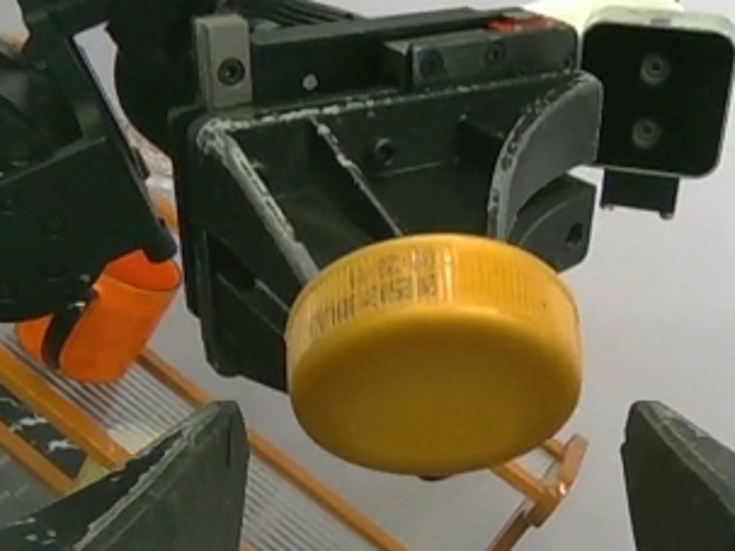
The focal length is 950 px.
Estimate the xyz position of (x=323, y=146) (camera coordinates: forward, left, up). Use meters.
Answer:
(0.193, 0.009, 0.026)

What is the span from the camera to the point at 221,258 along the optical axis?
0.695 ft

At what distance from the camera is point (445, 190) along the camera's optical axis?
213 millimetres

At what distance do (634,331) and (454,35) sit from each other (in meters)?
0.54

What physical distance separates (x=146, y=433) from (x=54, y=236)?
1.334 feet

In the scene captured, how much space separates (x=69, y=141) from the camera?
10.40 inches

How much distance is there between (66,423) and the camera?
60.0 centimetres

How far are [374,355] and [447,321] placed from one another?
0.035 ft

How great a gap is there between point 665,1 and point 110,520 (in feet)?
0.74

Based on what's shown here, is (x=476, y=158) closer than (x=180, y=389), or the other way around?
(x=476, y=158)

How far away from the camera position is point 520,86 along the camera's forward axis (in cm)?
21.9

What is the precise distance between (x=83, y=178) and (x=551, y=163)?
127 millimetres

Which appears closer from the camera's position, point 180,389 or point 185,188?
point 185,188

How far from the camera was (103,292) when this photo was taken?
60.6cm

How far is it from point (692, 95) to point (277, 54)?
118 mm

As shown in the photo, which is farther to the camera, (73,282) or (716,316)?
(716,316)

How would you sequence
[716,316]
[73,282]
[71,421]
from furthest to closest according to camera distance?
1. [716,316]
2. [71,421]
3. [73,282]

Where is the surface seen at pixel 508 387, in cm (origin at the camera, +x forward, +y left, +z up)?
(12.0, -1.8, -1.4)

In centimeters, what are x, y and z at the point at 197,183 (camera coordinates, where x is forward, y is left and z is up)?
(19.7, 3.4, 1.9)

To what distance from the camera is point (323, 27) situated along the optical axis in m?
0.21

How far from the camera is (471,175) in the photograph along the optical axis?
0.22 m

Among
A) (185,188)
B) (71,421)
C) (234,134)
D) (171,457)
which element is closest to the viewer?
(171,457)

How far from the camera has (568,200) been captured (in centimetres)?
23.7
